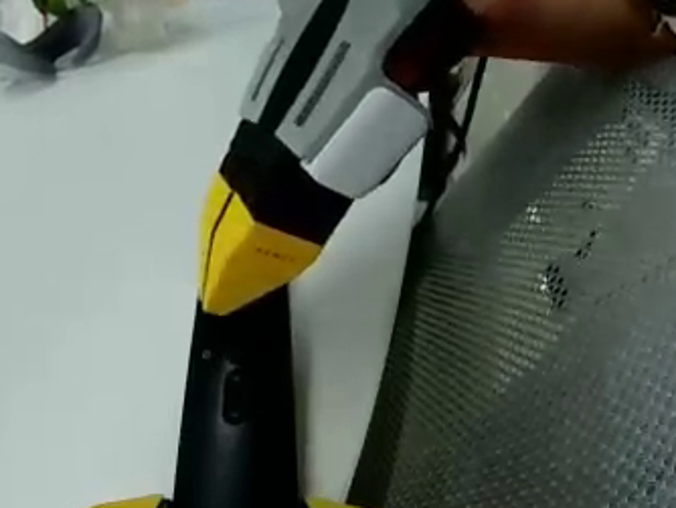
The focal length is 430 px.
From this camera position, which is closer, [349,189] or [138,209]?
[349,189]

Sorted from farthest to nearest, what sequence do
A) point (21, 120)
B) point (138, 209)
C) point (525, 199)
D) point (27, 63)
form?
1. point (27, 63)
2. point (21, 120)
3. point (138, 209)
4. point (525, 199)

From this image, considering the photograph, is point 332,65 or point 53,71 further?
point 53,71

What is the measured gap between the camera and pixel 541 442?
120mm

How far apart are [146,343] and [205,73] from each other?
37.4 cm

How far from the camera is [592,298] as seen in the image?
0.132 meters

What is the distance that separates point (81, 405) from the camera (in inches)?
5.19

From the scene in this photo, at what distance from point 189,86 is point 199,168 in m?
0.189

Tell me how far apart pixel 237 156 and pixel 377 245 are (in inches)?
4.18

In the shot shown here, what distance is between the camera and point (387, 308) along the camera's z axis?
7.67 inches

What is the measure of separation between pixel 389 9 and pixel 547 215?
0.111 m

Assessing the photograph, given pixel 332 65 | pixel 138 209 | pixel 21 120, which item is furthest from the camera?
pixel 21 120

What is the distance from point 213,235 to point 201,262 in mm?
14

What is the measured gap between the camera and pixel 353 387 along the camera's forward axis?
0.526 feet

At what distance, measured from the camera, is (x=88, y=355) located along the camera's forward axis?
0.490 feet

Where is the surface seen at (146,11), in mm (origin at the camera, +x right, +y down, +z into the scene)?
(-253, -360, 502)

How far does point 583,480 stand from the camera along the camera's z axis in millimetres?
99

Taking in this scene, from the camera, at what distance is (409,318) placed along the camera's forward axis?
0.206 meters

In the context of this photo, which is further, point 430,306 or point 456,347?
point 430,306

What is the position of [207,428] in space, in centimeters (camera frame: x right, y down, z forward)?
(-4.0, 5.6, 12.4)

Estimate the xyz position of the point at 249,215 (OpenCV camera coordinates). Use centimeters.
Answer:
(-2.6, -1.2, 12.7)

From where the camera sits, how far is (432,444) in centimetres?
14.8

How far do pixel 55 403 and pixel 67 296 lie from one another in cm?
6.0
